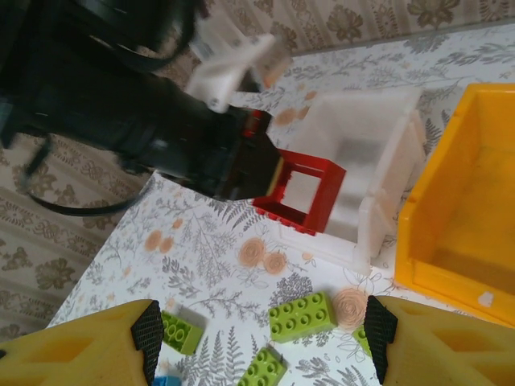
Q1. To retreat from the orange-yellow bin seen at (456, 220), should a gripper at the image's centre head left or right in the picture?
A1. left

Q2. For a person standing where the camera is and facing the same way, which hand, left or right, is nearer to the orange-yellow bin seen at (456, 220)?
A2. right

